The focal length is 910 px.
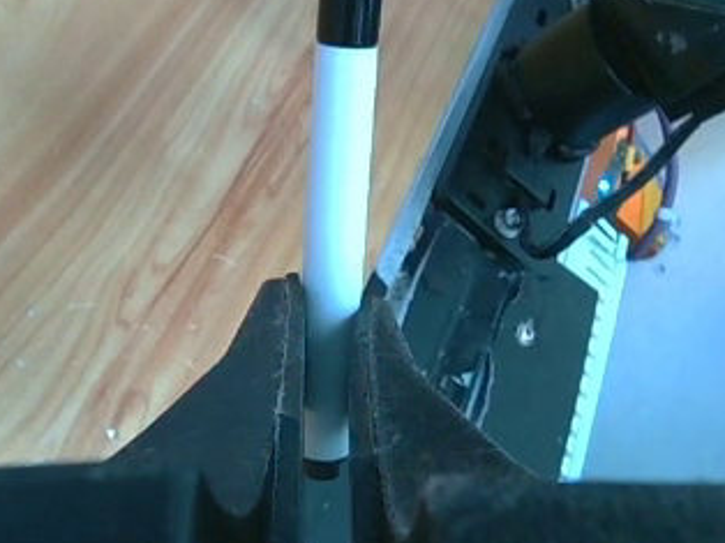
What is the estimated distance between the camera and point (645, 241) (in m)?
0.491

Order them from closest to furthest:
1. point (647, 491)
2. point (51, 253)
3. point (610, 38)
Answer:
point (647, 491) → point (51, 253) → point (610, 38)

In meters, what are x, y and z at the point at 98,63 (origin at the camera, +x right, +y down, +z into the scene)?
(-0.097, -0.076, 0.323)

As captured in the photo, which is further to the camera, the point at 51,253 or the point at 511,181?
the point at 511,181

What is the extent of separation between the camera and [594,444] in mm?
414

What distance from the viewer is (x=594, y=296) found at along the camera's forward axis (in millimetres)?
448

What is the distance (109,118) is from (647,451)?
0.289 metres

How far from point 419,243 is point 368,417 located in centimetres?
30.2

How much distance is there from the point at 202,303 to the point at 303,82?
0.116m

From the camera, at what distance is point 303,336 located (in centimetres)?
12.0

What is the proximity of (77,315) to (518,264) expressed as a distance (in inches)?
8.16

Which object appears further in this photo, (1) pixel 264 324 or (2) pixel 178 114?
(2) pixel 178 114

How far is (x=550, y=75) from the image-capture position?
1.394 ft

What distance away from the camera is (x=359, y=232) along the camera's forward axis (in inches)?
5.37

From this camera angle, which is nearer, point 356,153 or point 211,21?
point 356,153

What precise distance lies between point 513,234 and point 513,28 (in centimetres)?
12.8

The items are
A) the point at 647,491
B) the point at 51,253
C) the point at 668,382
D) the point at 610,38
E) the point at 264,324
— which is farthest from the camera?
the point at 668,382

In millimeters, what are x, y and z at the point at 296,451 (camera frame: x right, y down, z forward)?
(-6, 16, 84)

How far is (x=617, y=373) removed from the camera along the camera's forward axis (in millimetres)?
441

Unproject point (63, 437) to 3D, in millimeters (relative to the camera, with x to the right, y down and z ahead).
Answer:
(-91, 50, 274)

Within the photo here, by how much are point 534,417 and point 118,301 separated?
18.9cm

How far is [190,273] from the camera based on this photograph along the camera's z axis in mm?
319

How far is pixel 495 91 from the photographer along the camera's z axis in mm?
443
